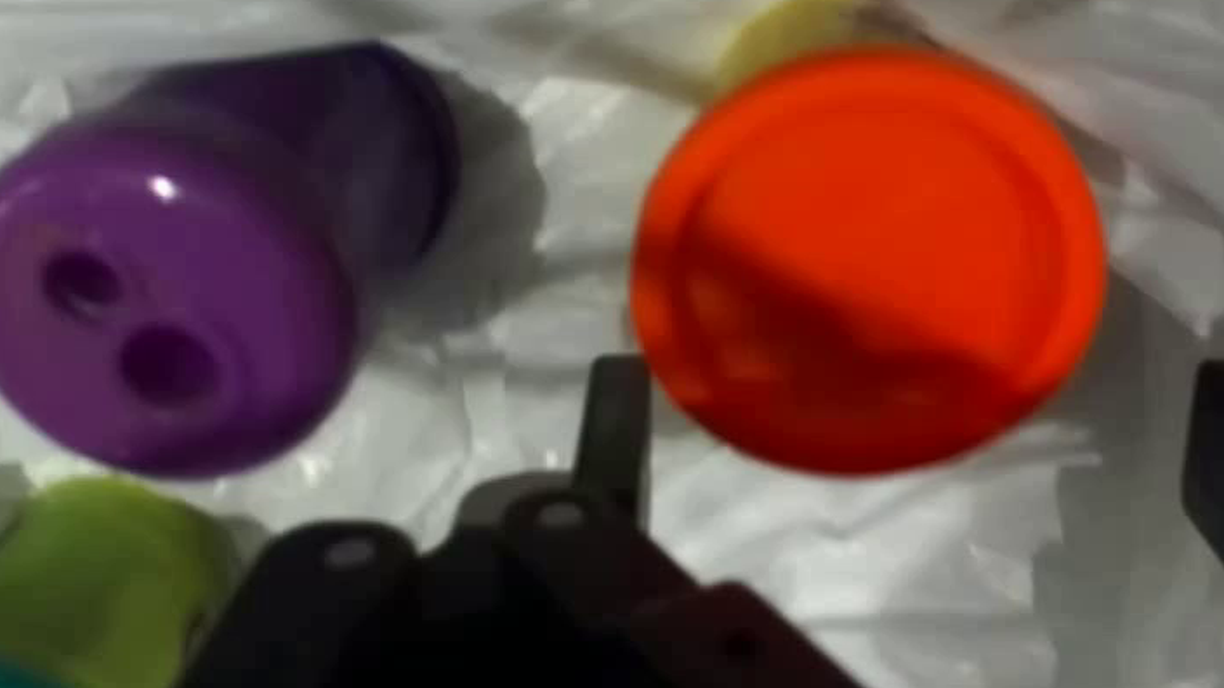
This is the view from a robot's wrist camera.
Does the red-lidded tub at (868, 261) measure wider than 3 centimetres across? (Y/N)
Y.
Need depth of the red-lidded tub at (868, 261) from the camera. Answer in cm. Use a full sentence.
The distance from the camera to the red-lidded tub at (868, 261) is 13.7 centimetres.
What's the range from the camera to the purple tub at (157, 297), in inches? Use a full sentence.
Measured from the camera, the purple tub at (157, 297) is 5.5 inches away.
